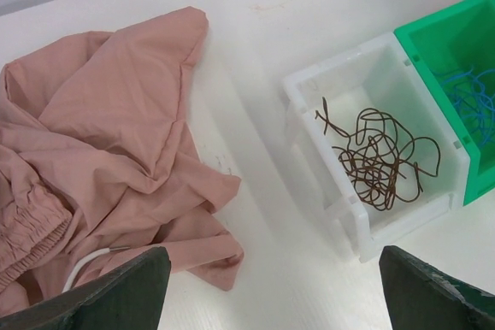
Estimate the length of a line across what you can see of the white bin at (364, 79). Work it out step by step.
Physical size ≈ 18.2 cm
Edge pixels: (323, 61), (421, 226)
Apparent size = √((421 - 323)² + (226 - 61)²) = 192 px
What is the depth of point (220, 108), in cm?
39.7
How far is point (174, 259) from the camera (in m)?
0.316
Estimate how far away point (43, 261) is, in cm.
31.6
